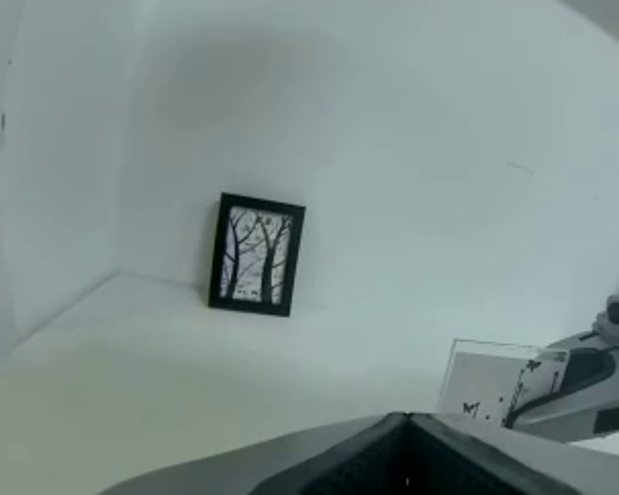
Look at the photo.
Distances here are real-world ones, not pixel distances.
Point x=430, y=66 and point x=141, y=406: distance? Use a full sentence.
The distance of point x=430, y=66 from point x=141, y=406 is about 19.7 inches.
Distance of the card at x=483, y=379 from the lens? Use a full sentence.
From where the picture was taken, the card at x=483, y=379 is about 6.0 inches away.
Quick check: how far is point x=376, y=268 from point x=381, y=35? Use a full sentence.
distance from point x=376, y=268 to point x=381, y=35 is roughly 12.8 inches
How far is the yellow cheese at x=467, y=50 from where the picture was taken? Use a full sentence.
I don't see any yellow cheese in this image.
